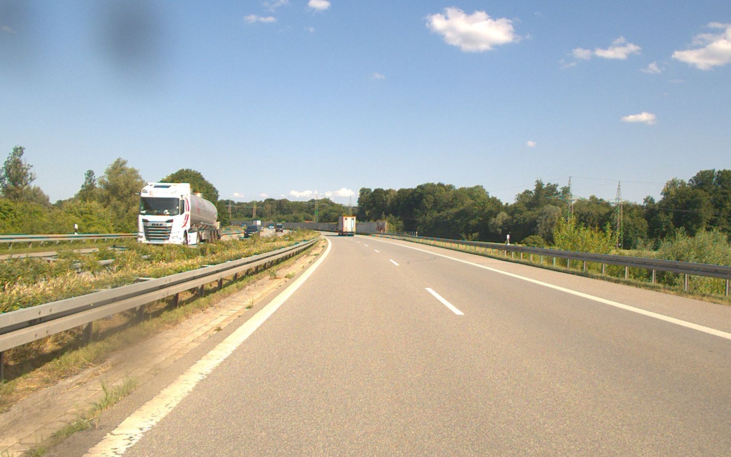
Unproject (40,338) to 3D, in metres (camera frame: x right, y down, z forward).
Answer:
(-2.91, 0.94, 6.29)

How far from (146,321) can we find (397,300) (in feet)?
19.9

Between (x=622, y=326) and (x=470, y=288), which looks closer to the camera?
(x=622, y=326)

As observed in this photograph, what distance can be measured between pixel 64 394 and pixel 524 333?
6270 mm

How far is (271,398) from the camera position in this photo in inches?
247

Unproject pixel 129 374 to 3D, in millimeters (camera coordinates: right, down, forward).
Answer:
(-2211, 1305, 6555)

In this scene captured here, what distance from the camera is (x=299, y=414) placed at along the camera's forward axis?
577 cm

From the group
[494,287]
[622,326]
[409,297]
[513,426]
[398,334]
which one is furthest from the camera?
[494,287]

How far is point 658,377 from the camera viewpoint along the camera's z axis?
23.7ft

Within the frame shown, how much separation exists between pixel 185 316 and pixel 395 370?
542 cm

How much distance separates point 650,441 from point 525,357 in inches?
131

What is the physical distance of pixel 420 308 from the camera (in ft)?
44.2

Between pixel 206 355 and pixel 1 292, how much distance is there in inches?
104

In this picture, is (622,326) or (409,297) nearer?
(622,326)

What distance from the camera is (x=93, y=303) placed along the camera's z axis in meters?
7.74

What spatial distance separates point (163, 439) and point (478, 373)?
11.6 ft

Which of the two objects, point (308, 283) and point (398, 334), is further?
point (308, 283)

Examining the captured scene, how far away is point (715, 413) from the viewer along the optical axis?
5.76 m

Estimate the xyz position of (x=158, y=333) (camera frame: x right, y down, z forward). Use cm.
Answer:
(-298, 144, 1006)

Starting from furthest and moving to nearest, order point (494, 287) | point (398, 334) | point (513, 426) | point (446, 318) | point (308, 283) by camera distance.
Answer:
1. point (308, 283)
2. point (494, 287)
3. point (446, 318)
4. point (398, 334)
5. point (513, 426)

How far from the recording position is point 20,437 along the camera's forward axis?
5.29m

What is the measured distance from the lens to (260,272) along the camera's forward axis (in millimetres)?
21309

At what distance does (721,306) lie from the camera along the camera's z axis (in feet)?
45.1
